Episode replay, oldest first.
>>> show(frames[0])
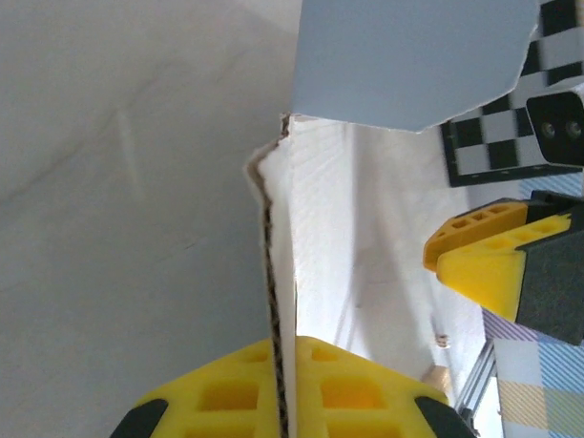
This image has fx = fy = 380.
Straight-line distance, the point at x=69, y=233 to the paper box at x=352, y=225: 0.243 metres.
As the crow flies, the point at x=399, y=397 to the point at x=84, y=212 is 0.156 metres.
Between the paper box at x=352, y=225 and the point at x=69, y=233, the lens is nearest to the point at x=69, y=233.
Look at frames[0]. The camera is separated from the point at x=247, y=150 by 0.251 metres.
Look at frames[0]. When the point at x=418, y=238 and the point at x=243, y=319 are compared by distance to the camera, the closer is the point at x=243, y=319.
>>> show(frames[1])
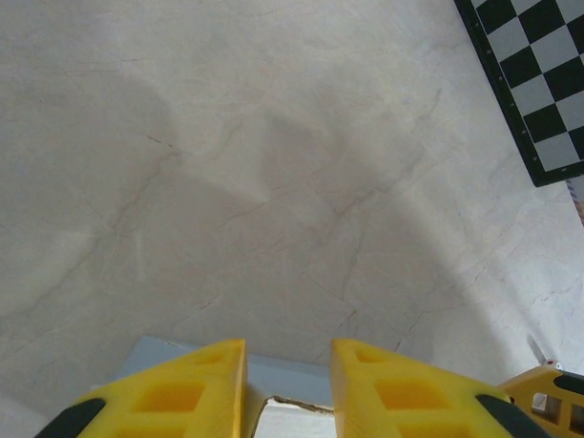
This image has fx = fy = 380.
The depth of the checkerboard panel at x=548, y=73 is 0.468 metres.
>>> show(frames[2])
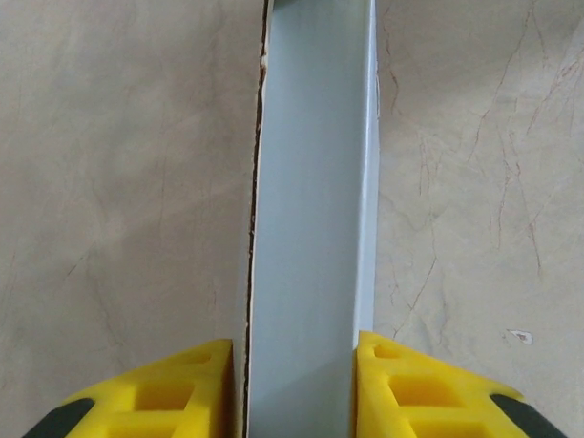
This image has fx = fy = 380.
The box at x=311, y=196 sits 0.081 metres from the camera.
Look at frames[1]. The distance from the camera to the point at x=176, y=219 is 0.244 metres.
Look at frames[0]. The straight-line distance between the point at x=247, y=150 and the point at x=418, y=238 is 0.302 metres.
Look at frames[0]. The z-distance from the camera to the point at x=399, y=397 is 0.063 metres.
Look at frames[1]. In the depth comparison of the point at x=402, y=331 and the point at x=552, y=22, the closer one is the point at x=402, y=331.
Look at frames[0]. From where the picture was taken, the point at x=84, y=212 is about 0.167 metres away.
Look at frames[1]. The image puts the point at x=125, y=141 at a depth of 0.238 metres.
